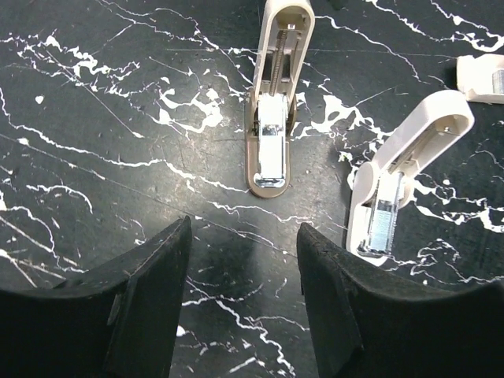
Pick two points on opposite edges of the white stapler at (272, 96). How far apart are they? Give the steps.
Real size: about 2.8 cm
Edges: (248, 93), (295, 100)
Apparent size = sqrt((295 - 248)^2 + (100 - 93)^2) = 48 px
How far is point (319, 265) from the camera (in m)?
0.102
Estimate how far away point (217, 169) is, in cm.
19.6
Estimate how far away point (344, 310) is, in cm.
7.5
